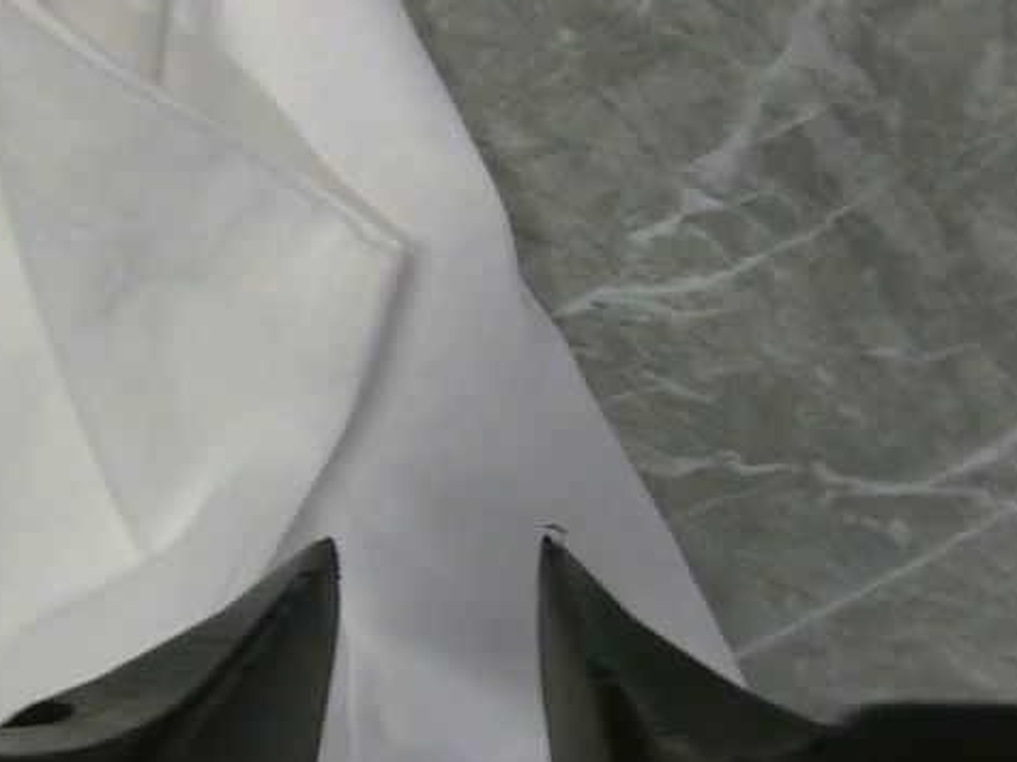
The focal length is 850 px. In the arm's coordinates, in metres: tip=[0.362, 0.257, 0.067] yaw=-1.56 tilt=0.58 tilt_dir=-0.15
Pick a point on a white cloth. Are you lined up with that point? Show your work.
White cloth: pixel (144, 303)
Spot straight below the gripper: (424, 488)
Gap right in the image ≈ -0.056 m
Gap up in the image ≈ 0.042 m
Image right, in the arm's axes = (cos(yaw), sin(yaw)) = (cos(-1.56), sin(-1.56)) = (0.011, -1.000)
Image up, in the arm's axes = (-sin(yaw), cos(yaw)) = (1.000, 0.011)
Move = gap right · image right + gap up · image up = -0.056 · (0.011, -1.000) + 0.042 · (1.000, 0.011) = (0.041, 0.056) m
Goal = tip + move = (0.362, 0.257) + (0.041, 0.056) = (0.403, 0.313) m
Length of the move = √(0.041² + 0.056²) = 0.069 m
Lined up (within 0.02 m)? 0.069 ≥ 0.02, so no
